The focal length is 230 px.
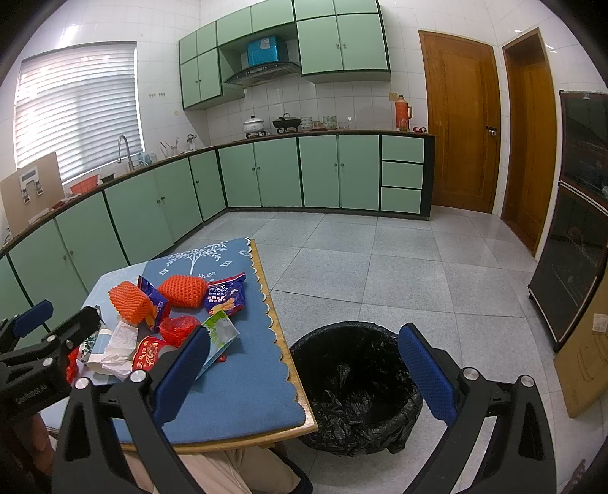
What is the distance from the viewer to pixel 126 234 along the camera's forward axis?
137.9 cm

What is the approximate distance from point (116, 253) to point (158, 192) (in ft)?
2.014

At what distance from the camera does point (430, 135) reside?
150.7cm

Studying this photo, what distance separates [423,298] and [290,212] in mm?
1598

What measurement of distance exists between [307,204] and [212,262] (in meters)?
1.751

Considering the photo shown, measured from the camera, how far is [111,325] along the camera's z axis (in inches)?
14.82

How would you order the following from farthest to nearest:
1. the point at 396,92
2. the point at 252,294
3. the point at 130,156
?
1. the point at 396,92
2. the point at 130,156
3. the point at 252,294

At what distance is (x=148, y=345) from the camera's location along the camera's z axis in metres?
0.294

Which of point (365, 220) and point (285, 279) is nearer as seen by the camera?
point (285, 279)

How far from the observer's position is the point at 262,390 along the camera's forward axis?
0.892ft

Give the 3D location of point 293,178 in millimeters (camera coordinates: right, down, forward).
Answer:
(-101, -760, 2132)

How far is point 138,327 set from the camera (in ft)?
1.222

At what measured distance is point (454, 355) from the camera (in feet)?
2.513

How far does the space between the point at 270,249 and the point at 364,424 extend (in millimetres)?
1434

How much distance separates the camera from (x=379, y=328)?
59.6 cm

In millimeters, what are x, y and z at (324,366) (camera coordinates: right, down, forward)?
(60, 319, 638)

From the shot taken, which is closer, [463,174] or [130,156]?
[130,156]

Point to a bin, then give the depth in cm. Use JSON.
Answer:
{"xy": [357, 383], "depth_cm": 65.4}
